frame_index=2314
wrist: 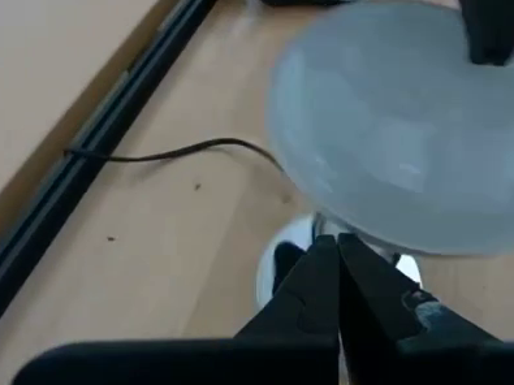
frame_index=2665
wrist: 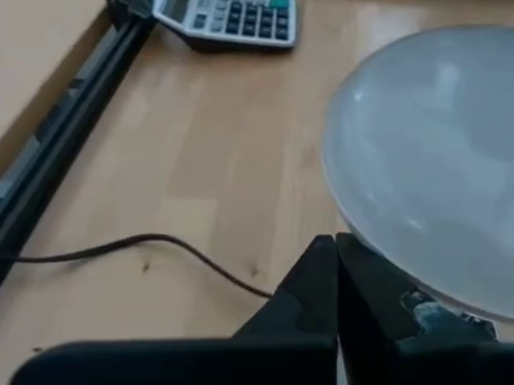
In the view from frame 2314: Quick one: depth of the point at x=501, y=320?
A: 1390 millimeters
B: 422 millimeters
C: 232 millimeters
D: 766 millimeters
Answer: C: 232 millimeters
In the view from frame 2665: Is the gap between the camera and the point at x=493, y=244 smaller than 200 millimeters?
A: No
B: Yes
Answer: B: Yes
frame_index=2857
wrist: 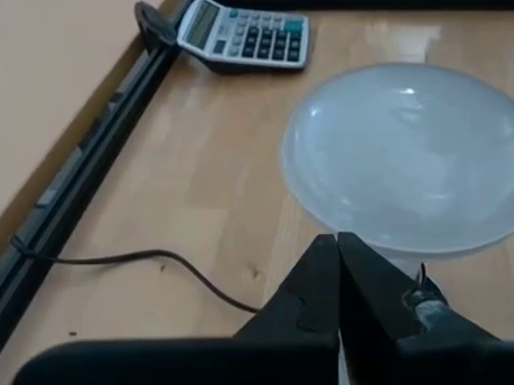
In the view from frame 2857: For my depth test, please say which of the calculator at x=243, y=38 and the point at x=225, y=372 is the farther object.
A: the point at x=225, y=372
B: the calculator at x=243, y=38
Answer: B: the calculator at x=243, y=38
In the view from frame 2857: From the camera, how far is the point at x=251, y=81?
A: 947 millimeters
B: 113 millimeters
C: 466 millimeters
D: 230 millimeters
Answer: C: 466 millimeters
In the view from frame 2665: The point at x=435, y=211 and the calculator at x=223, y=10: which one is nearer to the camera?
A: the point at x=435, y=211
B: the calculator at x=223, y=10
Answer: A: the point at x=435, y=211
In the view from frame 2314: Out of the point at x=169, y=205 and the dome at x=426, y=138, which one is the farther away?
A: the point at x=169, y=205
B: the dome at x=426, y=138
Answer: A: the point at x=169, y=205
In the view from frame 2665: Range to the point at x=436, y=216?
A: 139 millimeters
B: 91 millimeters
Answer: B: 91 millimeters
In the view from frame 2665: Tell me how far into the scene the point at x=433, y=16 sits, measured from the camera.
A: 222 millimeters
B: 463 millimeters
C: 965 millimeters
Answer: B: 463 millimeters
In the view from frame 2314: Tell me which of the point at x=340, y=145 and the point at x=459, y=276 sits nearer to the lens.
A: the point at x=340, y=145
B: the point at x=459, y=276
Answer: A: the point at x=340, y=145
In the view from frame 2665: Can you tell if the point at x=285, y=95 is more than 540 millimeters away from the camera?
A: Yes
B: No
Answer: B: No
